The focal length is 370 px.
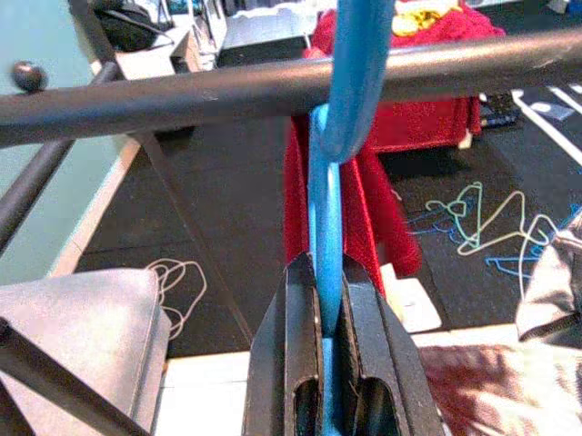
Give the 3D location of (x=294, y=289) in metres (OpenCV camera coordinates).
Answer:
(0.001, 0.018, 0.082)

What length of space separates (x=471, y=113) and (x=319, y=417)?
1357 millimetres

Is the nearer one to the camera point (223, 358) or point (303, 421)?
point (303, 421)

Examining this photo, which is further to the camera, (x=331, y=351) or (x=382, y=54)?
(x=331, y=351)

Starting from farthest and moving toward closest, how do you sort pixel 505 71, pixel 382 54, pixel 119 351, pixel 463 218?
pixel 463 218 > pixel 119 351 > pixel 505 71 > pixel 382 54

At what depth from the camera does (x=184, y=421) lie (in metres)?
0.92

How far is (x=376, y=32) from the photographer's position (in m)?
0.05

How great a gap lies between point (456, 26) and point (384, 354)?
144.2 cm

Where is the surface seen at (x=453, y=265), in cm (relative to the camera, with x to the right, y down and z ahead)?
(51.4, 17.6, 115.0)

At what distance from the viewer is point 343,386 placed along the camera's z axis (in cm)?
7.2

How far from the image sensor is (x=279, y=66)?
10.6 centimetres

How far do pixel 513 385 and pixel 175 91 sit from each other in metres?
0.18

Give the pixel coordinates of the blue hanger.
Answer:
(326,194)

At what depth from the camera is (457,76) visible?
10.8 cm

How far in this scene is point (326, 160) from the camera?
0.07 m

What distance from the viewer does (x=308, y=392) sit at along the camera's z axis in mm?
65

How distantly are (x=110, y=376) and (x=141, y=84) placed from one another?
0.70 m

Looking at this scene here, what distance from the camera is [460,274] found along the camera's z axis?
112.3cm
